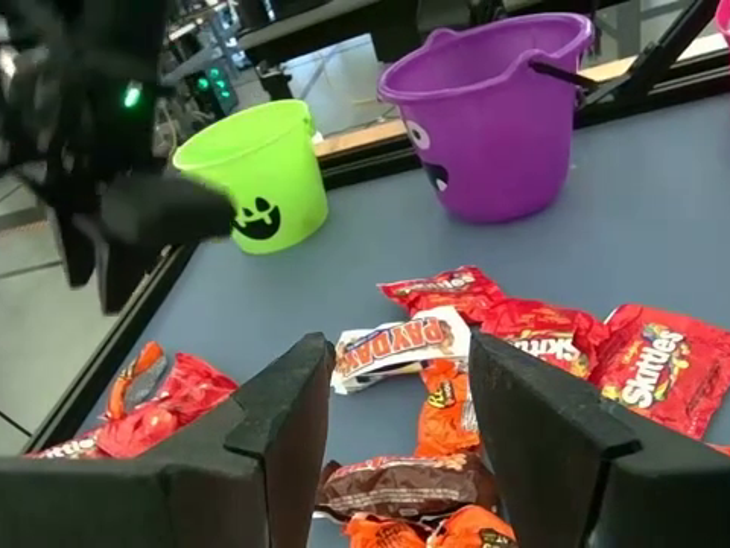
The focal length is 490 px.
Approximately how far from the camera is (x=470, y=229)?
437 mm

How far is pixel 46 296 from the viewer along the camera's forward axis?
2.80 meters

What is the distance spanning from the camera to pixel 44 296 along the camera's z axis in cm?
280.6

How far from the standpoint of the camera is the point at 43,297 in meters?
2.79

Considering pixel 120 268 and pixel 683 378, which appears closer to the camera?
pixel 683 378

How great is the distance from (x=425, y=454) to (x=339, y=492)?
0.165 ft

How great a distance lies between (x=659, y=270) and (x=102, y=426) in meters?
0.41

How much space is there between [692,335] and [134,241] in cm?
29.9

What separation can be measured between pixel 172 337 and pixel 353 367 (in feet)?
0.72

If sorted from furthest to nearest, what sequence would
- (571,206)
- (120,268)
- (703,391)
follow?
(571,206) → (120,268) → (703,391)

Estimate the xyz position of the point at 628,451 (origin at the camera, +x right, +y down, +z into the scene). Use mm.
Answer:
(32, 21, 59)

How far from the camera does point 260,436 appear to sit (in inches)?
2.50

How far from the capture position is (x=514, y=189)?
1.302 feet

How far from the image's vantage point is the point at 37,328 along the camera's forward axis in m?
2.51

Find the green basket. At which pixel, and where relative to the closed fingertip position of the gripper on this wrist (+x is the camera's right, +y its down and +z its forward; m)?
(262, 189), offset (-0.105, -0.100, 0.356)

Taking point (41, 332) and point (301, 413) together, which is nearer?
point (301, 413)

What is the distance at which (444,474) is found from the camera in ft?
0.77

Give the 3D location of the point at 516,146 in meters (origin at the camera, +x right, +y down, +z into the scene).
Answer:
(0.112, -0.095, 0.370)
